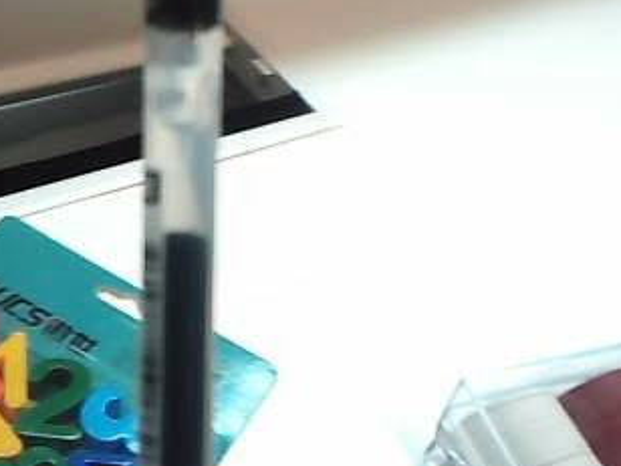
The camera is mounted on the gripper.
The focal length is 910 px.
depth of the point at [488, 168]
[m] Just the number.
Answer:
0.467
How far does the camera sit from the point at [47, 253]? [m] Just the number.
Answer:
0.361
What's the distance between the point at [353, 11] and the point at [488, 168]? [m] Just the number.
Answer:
0.147
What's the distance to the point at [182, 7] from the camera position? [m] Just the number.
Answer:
0.085
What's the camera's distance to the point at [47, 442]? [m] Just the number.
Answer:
0.295
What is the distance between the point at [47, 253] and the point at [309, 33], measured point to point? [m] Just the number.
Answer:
0.228
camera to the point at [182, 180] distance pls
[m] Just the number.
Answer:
0.088
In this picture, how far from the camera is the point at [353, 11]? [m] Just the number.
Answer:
0.551
